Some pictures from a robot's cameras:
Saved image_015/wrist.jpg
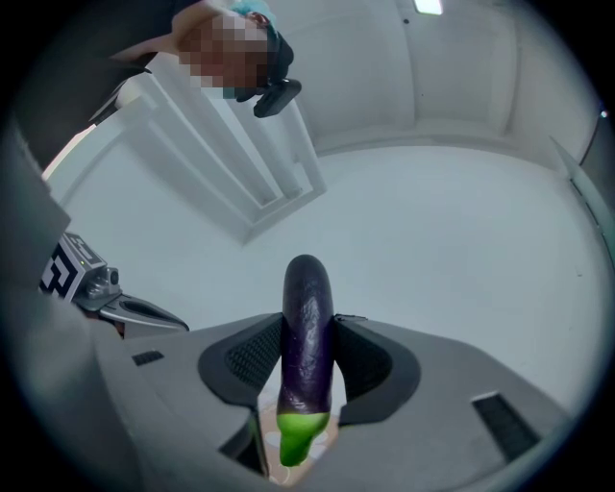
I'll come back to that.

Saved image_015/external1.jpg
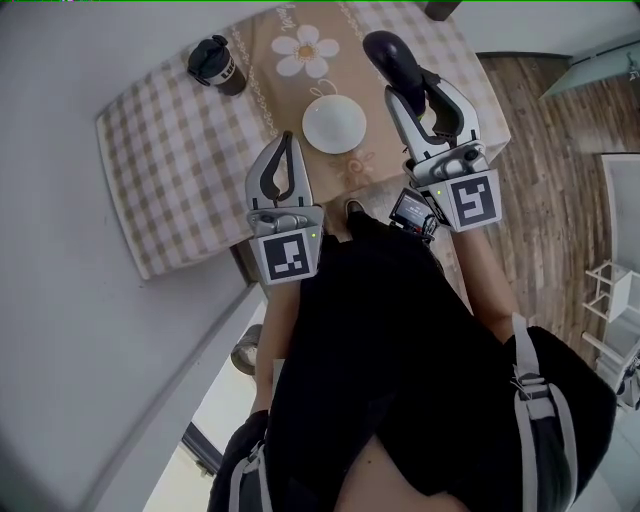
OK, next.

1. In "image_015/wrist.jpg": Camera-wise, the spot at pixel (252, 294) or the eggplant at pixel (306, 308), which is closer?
the eggplant at pixel (306, 308)
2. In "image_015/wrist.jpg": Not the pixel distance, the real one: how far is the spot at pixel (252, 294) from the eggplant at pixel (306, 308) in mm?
737 millimeters
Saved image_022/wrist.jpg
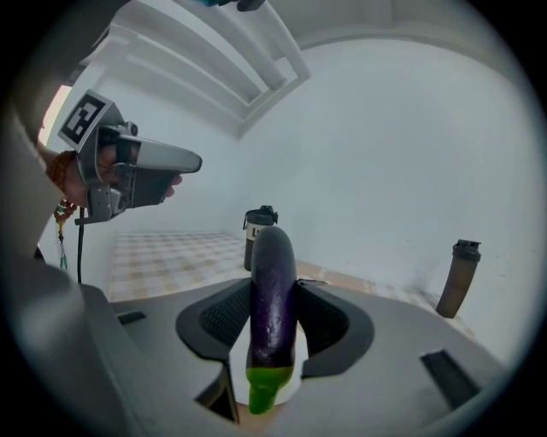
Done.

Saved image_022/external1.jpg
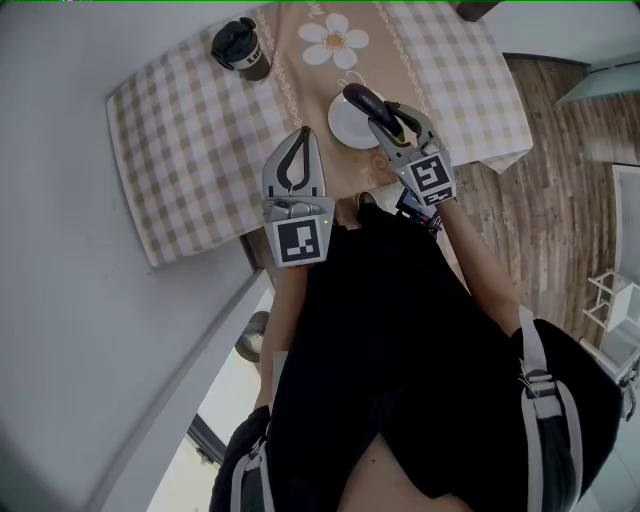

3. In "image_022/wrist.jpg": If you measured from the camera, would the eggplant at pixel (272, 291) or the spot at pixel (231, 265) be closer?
the eggplant at pixel (272, 291)
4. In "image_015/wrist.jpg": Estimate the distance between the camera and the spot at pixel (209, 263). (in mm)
722 millimeters
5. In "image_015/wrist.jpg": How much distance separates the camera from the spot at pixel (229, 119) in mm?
601 millimeters
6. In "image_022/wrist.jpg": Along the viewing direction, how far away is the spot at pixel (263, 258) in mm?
109 millimeters
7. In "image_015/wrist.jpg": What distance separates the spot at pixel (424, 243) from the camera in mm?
542 millimeters
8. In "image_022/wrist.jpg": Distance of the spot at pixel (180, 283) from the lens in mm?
243 millimeters
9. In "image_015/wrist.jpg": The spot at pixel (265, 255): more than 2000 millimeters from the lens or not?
no
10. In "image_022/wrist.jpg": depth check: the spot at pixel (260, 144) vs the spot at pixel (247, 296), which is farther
the spot at pixel (260, 144)
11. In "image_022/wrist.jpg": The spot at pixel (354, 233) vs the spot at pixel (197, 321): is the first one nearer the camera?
no
